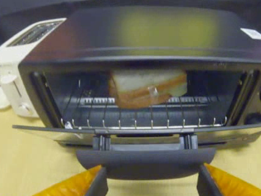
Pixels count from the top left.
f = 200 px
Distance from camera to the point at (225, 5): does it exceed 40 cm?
yes
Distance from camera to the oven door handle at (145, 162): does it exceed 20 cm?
no
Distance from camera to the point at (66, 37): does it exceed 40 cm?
no
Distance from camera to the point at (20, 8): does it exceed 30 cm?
yes
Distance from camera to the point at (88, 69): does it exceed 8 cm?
yes
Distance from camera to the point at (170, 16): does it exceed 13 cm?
yes
